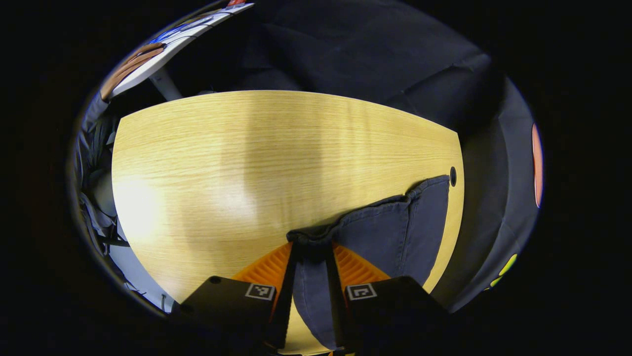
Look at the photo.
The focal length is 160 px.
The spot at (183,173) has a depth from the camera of 0.106 m.
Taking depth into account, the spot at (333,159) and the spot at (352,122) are 0.055 m apart.
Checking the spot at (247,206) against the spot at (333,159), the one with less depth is the spot at (247,206).
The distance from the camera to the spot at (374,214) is 0.167 m.
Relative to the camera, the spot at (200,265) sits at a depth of 0.109 m.
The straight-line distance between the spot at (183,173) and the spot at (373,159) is 0.198 m.
